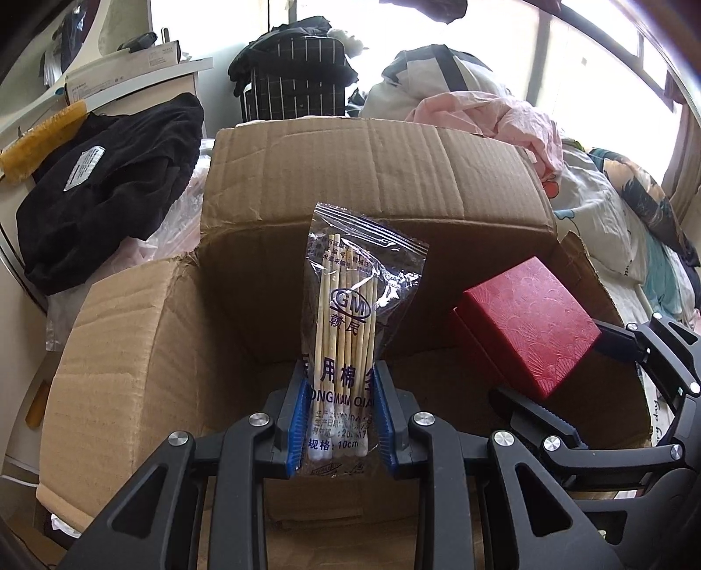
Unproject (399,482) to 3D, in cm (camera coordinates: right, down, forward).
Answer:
(4.9, 14.9, 18.2)

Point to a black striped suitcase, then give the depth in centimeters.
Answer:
(298, 83), 55.5 centimeters

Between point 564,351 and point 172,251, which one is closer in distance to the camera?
point 564,351

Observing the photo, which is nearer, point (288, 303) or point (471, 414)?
point (288, 303)

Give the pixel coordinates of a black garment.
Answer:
(110, 176)

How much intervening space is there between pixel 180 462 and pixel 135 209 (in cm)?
20.0

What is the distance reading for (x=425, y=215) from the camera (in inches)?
5.28

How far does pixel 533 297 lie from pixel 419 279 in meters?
0.064

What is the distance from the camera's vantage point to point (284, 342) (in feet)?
0.701

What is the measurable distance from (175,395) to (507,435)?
5.12 inches

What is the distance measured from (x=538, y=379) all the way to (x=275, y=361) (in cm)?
21.1

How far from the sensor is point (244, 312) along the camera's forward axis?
17.6 cm

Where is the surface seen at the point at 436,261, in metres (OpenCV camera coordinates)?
(0.058, -0.024, 0.155)

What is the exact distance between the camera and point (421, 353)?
0.833 feet

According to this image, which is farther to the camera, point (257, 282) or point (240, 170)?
point (257, 282)

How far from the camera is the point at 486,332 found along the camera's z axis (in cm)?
11.5

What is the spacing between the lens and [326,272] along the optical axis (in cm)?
11.9

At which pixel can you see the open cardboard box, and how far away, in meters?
(373,176), 0.136 meters

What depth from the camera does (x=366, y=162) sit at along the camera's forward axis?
13.8 centimetres

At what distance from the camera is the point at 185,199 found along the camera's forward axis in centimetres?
26.4
